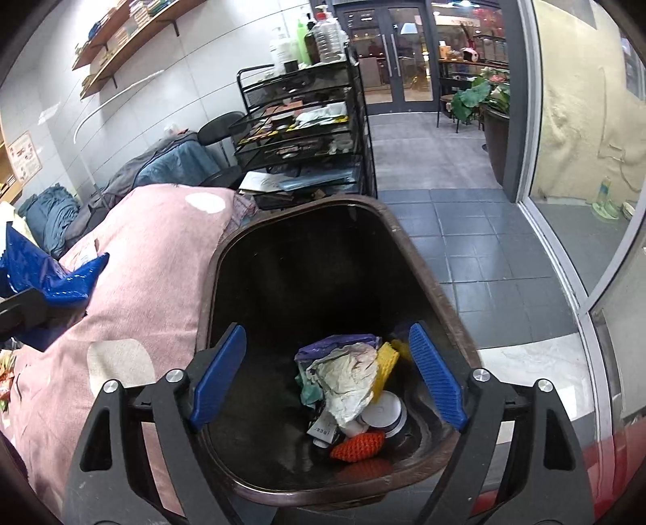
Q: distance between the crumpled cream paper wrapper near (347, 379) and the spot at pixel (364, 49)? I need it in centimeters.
440.7cm
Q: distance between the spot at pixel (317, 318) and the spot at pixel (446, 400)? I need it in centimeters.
37.4cm
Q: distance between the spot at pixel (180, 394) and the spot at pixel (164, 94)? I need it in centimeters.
171.4cm
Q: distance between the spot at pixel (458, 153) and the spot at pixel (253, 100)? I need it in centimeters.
213.6cm
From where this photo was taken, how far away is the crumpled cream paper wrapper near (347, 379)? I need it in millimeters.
343mm
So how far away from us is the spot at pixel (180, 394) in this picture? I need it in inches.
2.4in
